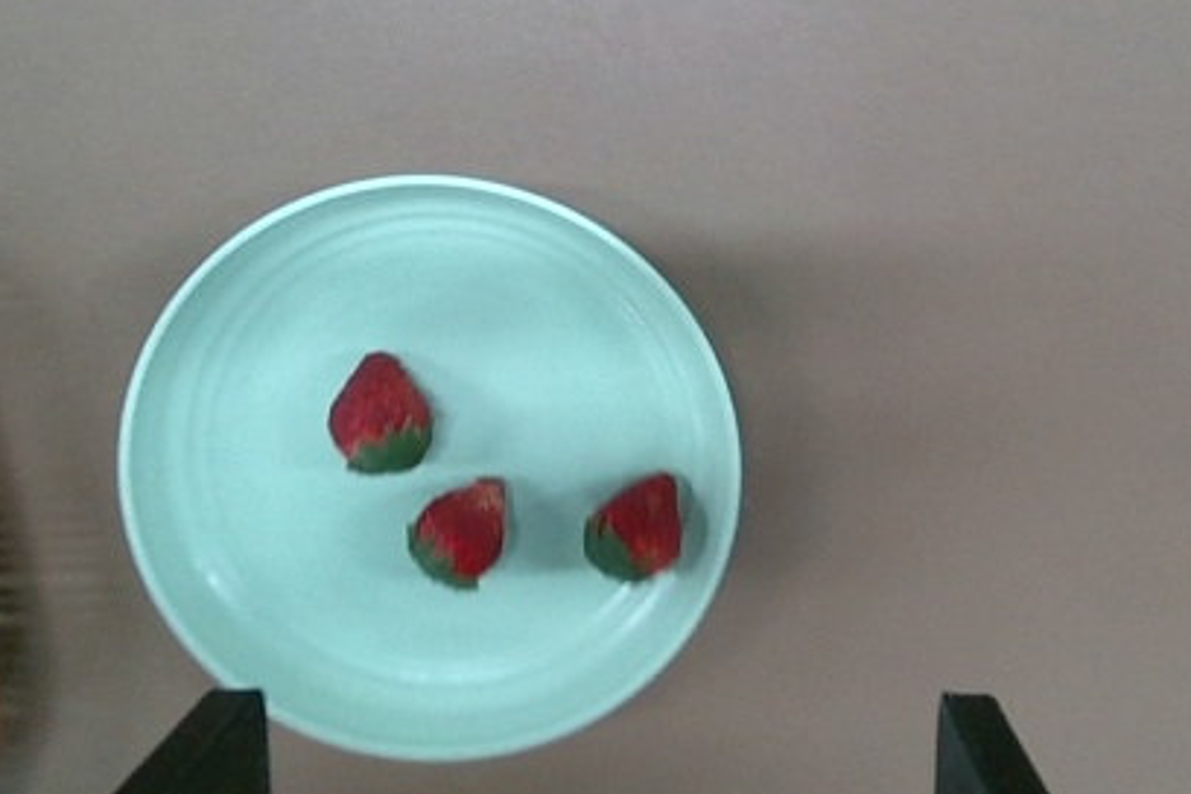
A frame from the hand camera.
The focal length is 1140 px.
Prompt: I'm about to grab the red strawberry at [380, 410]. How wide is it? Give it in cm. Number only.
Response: 3

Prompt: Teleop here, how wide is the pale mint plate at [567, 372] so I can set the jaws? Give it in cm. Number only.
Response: 20

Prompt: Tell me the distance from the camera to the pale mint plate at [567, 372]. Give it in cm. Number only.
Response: 38

